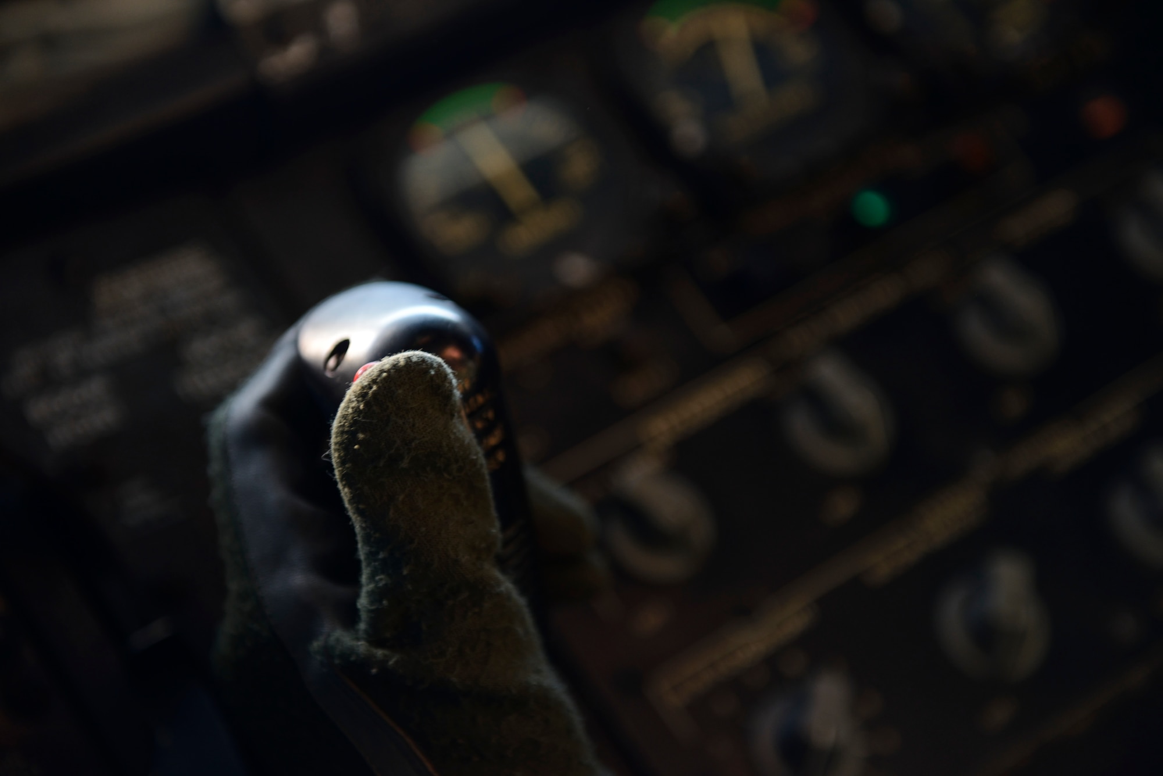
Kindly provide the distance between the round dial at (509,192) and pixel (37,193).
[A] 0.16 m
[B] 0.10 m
[B]
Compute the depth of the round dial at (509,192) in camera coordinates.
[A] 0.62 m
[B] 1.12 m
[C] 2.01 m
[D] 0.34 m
[D]
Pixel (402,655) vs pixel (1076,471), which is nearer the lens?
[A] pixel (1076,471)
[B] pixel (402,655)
[B]
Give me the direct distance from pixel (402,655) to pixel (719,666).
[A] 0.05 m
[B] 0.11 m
[B]
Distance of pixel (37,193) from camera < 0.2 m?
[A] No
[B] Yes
[A]
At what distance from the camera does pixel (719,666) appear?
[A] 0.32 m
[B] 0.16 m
[A]
